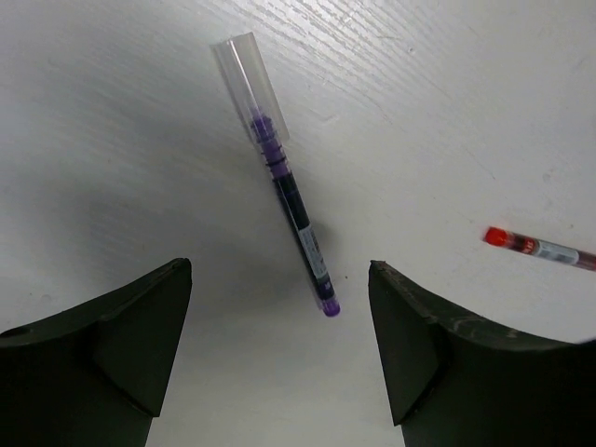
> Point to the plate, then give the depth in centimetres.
no plate in this image
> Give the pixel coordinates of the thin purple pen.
(290, 199)
